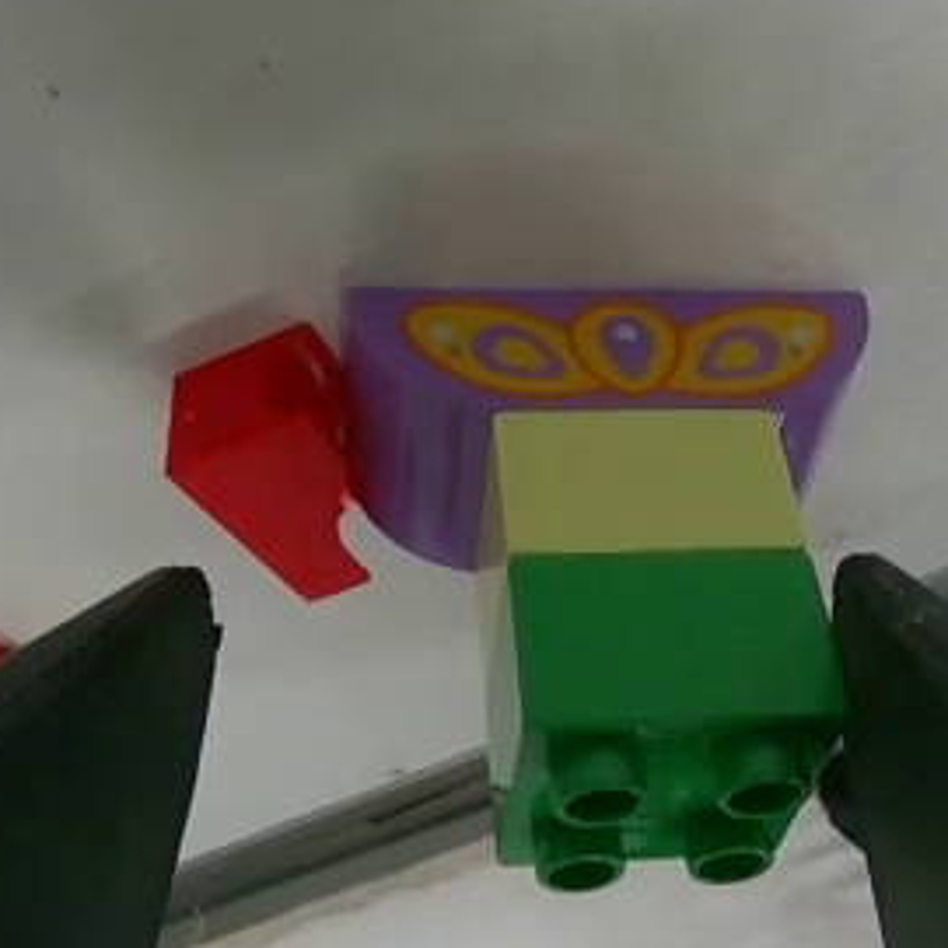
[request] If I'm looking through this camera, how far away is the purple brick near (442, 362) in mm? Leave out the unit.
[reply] 154
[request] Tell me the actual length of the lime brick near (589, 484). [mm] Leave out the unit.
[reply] 31
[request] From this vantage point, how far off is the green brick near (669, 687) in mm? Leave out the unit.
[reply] 129
